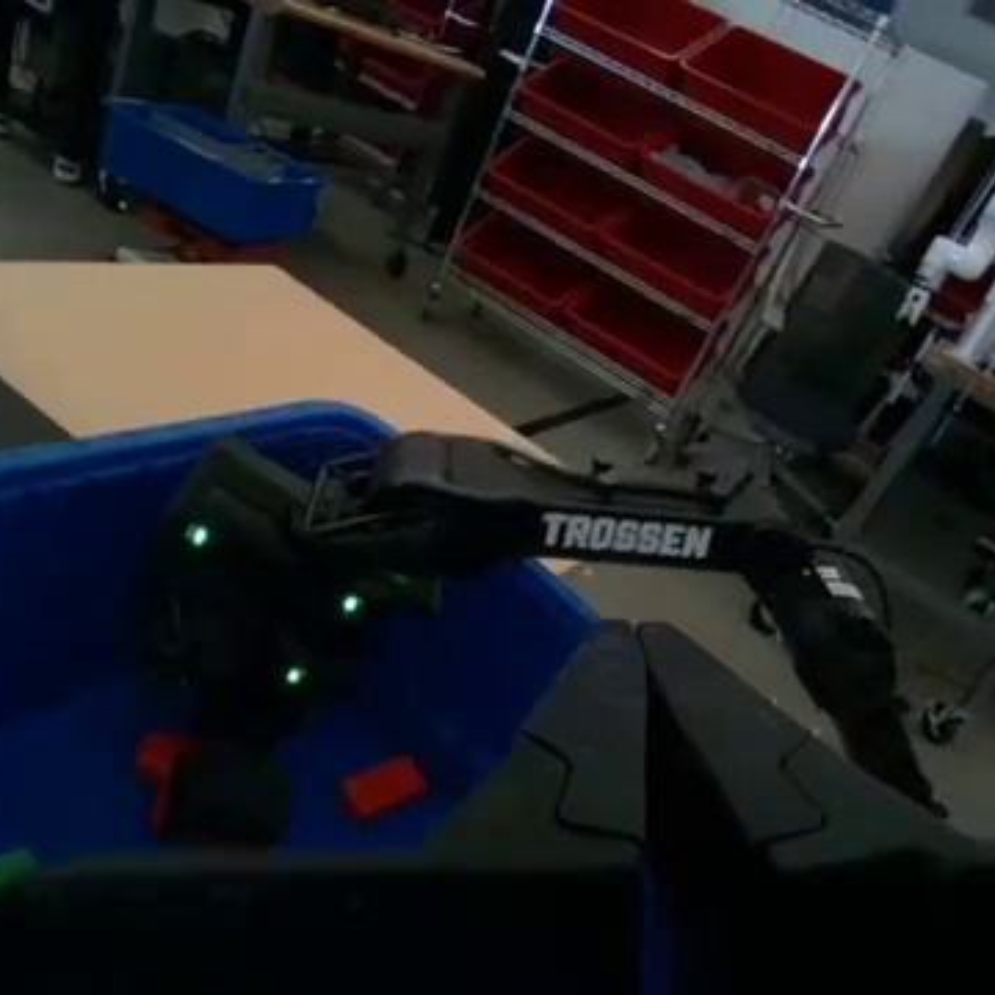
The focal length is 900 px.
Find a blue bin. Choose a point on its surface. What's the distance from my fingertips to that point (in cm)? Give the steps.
Where the fingertips would meet: pixel (644, 662), depth: about 11.0 cm
Blue bin: pixel (197, 167), depth: about 273.5 cm
Forward = object depth - fingertip depth = 273.5 - 11.0 = 262.5 cm
Right of the fingertips: about -112.8 cm
Down from the fingertips: about -106.0 cm
Distance = sqrt(forward^2 + right^2 + down^2) = sqrt(262.5^2 + (-112.8)^2 + (-106.0)^2) = 304.7 cm
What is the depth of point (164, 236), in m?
3.282
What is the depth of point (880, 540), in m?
3.165
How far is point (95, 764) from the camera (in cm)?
54.2
